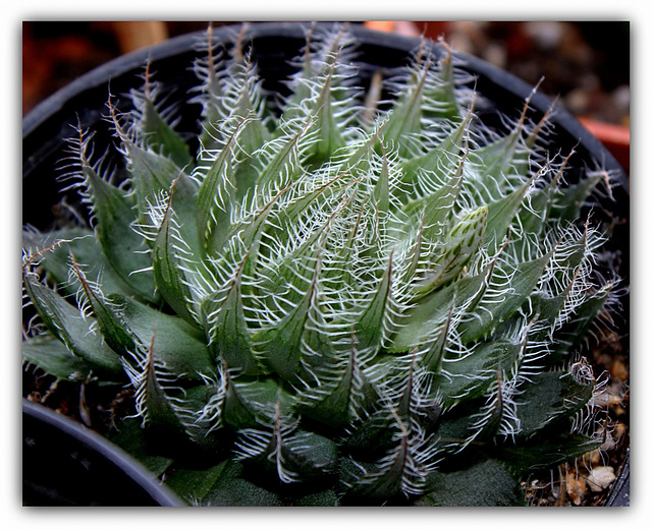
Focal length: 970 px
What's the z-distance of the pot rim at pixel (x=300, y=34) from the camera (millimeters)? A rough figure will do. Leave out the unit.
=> 159
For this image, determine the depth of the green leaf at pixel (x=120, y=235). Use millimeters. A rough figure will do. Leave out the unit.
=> 130
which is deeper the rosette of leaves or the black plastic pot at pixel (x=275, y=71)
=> black plastic pot
